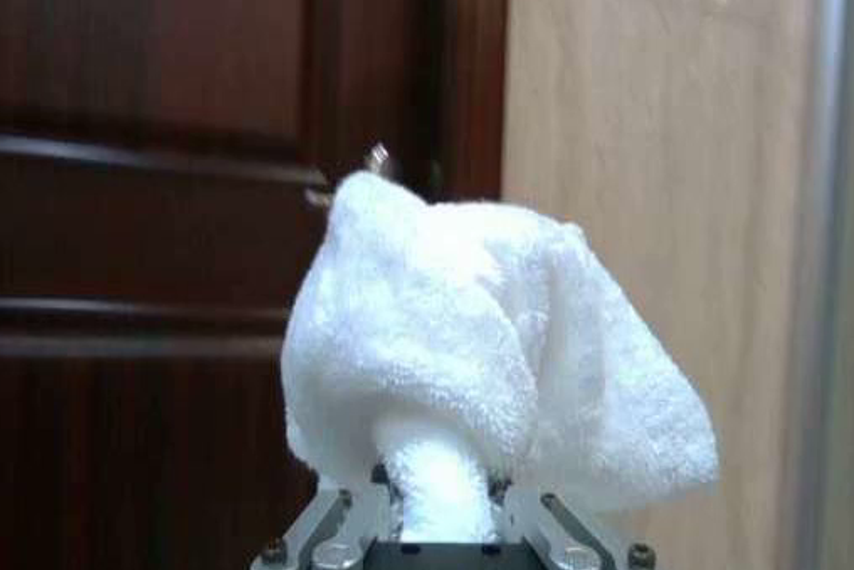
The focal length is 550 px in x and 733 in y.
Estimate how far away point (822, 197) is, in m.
0.819
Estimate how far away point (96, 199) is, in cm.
66.6
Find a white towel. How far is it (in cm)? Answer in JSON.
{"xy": [464, 348], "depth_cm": 19.0}
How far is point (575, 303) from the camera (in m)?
0.219
